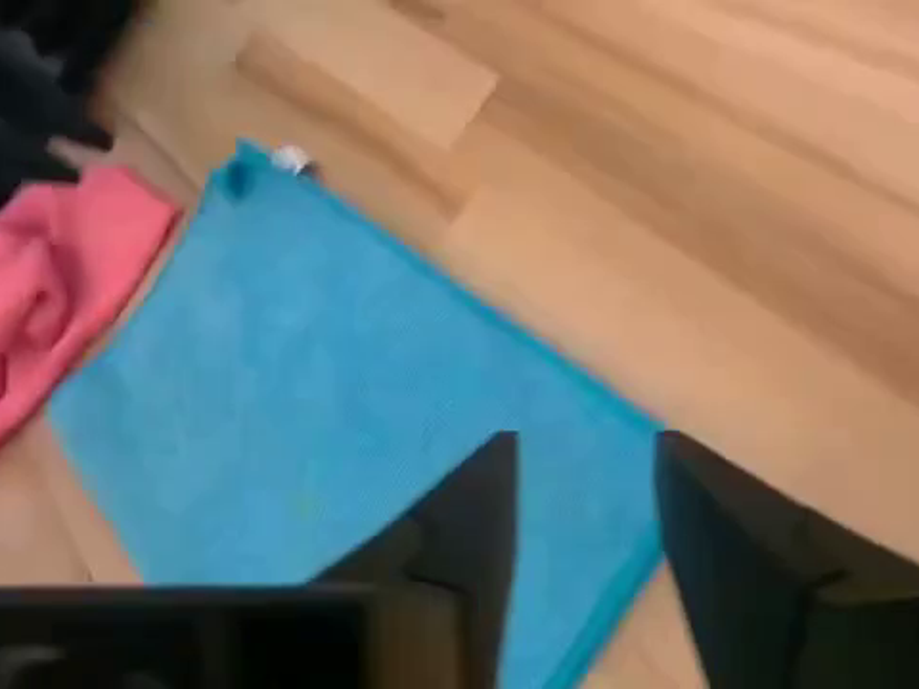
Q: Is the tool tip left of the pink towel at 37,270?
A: no
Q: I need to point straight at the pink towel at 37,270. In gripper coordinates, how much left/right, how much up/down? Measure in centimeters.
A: left by 30.0 cm / down by 2.8 cm
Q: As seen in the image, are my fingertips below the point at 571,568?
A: no
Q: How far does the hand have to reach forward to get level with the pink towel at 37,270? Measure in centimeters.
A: 25.1 cm
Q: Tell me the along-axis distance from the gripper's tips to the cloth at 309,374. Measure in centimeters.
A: 16.4 cm
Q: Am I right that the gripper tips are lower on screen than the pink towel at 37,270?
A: yes
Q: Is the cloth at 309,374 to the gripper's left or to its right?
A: left
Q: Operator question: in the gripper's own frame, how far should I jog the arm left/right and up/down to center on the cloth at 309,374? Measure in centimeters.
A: left by 11.5 cm / down by 5.5 cm
